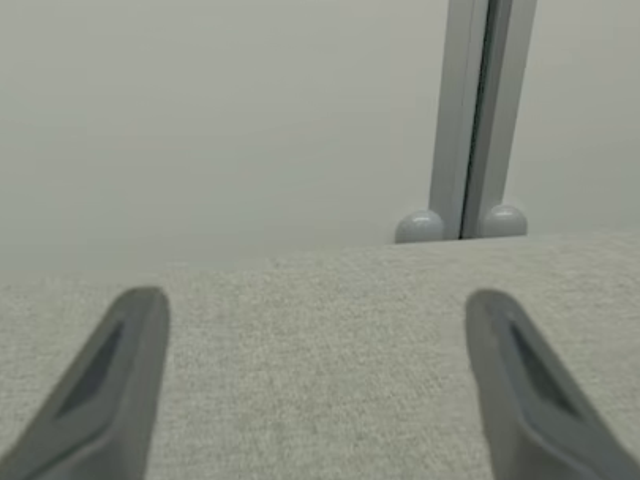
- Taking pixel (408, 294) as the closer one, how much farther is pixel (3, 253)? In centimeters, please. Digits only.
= 30.4
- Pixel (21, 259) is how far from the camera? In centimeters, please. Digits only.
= 57.3
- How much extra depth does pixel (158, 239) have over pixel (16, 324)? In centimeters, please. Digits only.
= 33.0
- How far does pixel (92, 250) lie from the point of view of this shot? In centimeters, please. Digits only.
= 57.9
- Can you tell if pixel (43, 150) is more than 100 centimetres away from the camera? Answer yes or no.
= no
